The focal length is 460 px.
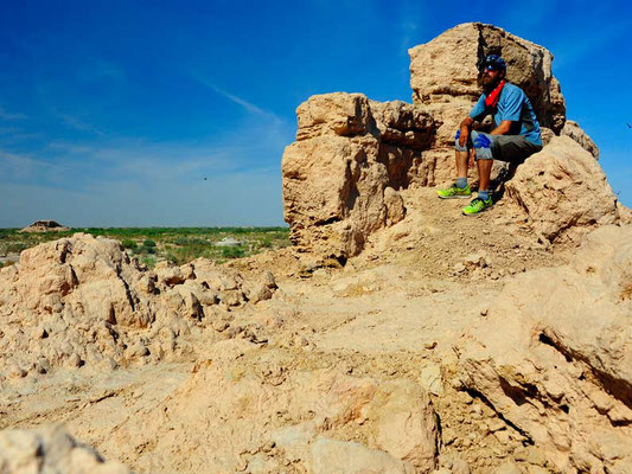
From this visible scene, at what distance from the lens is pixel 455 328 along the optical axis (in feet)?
11.6

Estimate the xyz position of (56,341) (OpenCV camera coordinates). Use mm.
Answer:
(-2550, 1031, 4421)

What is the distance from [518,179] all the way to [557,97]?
4.83m

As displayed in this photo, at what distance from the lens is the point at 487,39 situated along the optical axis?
8.55 m

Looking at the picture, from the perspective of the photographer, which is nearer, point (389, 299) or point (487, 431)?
point (487, 431)

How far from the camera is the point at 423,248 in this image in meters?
6.70

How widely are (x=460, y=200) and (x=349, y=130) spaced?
84.0 inches

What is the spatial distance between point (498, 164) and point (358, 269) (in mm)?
3115

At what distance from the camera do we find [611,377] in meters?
2.17

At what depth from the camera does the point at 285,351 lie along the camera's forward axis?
348cm

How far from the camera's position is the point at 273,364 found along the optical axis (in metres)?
3.08

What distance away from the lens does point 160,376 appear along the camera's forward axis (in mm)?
4277

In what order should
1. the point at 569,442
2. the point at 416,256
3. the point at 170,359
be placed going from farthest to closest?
the point at 416,256 → the point at 170,359 → the point at 569,442

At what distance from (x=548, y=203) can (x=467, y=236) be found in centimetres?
112

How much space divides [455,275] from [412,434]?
380cm

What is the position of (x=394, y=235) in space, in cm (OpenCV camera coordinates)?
(127, -3, 741)

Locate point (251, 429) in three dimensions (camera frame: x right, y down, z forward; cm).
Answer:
(-38, 113, 267)

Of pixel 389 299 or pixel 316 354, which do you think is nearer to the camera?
pixel 316 354

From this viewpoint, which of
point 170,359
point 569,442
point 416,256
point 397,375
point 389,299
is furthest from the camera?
point 416,256

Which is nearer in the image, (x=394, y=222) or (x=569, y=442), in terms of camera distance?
(x=569, y=442)

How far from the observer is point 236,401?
9.24 feet

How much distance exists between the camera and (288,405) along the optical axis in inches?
110

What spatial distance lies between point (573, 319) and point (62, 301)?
186 inches
